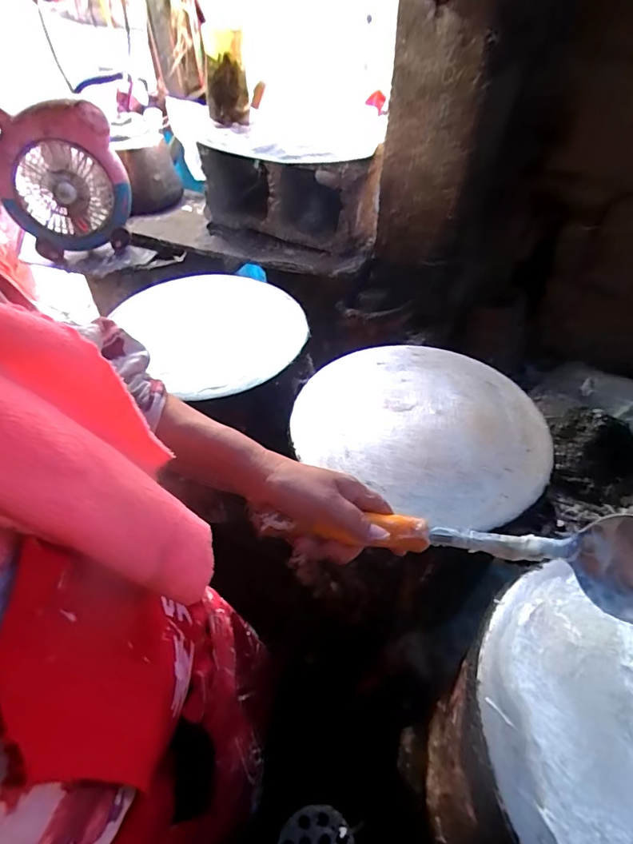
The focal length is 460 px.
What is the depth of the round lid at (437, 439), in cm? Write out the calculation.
Edges: (310, 377), (544, 492)
True size ≈ 39.6 cm
Size in the image = sqrt((544 - 310)^2 + (492 - 377)^2) = 261 px
Depth = focal length * true size / size in the image = 460 * 39.6 / 261 = 69.8 cm
